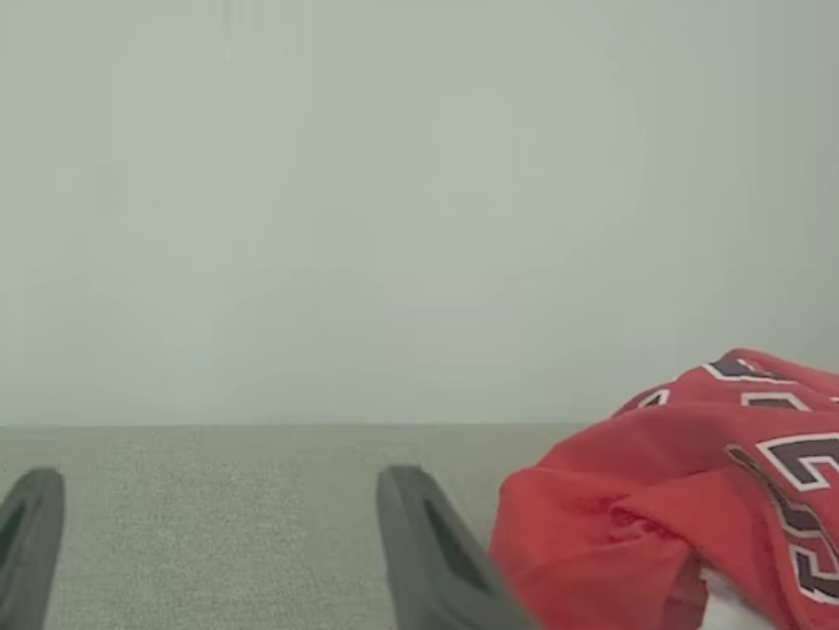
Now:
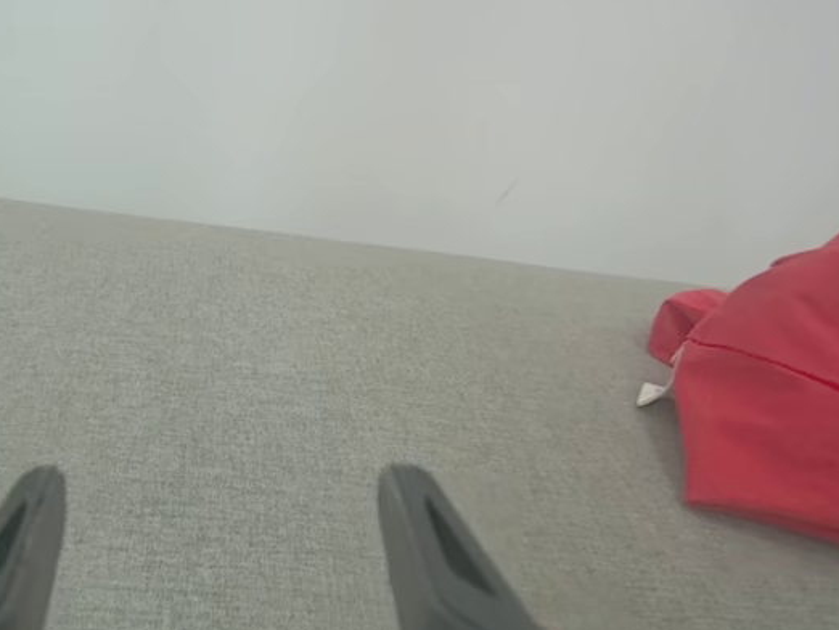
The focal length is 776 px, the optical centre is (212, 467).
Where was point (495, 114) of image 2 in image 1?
[404, 291]
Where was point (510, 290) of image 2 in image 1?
[440, 471]
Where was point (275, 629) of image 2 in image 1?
out of view
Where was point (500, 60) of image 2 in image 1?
[401, 245]
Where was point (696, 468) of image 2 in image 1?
out of view
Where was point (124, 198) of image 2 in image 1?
[72, 401]
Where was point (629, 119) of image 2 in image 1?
[525, 281]
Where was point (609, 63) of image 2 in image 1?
[499, 236]
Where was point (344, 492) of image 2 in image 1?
out of view
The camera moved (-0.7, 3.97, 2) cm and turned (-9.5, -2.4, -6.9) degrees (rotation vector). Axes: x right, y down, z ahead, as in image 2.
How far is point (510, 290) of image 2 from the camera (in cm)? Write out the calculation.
In image 1: (440, 471)
Lens distortion: small
Corrected for the turn = (440, 471) rotated by (9.5, 2.4, 6.9) degrees = (484, 371)
Disparity in y = 371 - 290 = 81 px
Pixels from centre = 371 - 467 = -96 px
Depth = (focal length × move down - pixels from centre × move ahead) / disparity = (776 × 3.97 - (-96) × 2) / 81 = (3080.72 - (-192)) / 81 = 3272.72 / 81 = 40.4 cm
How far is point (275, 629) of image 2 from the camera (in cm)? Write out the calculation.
In image 1: out of view, so can't triangulate
Depth by eye ≈ 20.6 cm
